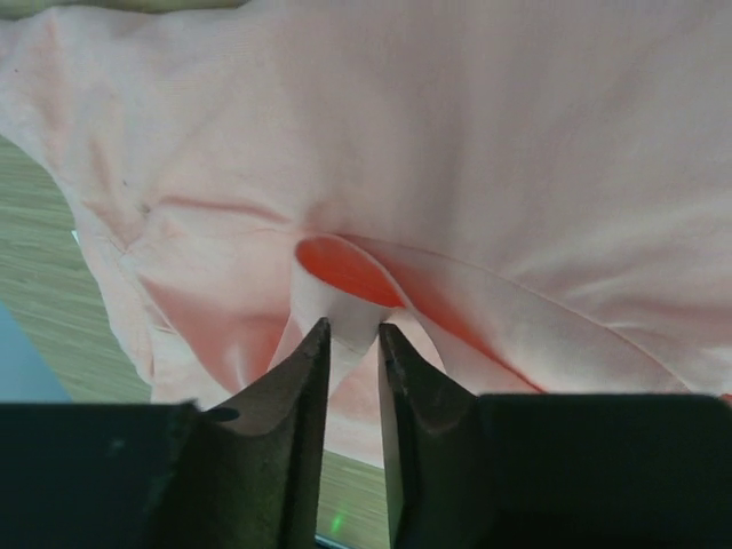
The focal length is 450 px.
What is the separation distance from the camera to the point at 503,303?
0.465ft

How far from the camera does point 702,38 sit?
93 mm

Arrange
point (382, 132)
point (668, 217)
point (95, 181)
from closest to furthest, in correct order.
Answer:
point (668, 217), point (382, 132), point (95, 181)

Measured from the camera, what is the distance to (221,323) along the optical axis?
213 millimetres

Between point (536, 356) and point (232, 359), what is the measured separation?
0.139 meters

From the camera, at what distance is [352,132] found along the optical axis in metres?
0.134

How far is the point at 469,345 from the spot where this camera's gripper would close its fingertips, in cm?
3.9

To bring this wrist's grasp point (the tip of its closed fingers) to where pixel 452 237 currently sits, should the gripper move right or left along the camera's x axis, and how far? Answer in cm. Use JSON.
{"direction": "right", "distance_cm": 3.0}

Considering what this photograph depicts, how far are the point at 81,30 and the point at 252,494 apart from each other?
0.585 ft

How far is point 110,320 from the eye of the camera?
269 millimetres

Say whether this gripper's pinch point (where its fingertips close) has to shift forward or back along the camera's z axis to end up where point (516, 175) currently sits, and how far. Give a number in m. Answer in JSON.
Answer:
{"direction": "back", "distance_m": 0.029}

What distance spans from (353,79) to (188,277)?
0.118 metres

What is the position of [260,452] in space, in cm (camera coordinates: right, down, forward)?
(-1.1, 1.7, 4.4)

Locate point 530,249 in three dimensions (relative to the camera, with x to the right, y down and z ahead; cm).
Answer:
(4.7, -0.8, 13.0)

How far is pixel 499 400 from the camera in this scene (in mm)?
35

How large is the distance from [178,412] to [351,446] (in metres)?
0.228

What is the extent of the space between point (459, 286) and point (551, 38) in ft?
0.243

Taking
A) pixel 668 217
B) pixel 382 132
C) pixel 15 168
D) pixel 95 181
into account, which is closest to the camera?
pixel 668 217

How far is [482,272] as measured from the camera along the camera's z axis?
140 millimetres

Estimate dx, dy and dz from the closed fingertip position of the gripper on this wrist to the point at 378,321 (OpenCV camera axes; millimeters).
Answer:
(7, -3, 6)

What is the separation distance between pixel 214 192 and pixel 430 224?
80 mm

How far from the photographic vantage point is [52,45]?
0.165m

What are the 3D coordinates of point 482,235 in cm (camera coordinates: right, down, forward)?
(3.4, -1.2, 13.4)

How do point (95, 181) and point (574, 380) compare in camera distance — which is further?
point (95, 181)

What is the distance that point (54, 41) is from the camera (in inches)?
6.45

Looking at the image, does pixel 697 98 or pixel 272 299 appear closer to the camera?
pixel 697 98

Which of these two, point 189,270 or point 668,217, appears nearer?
point 668,217
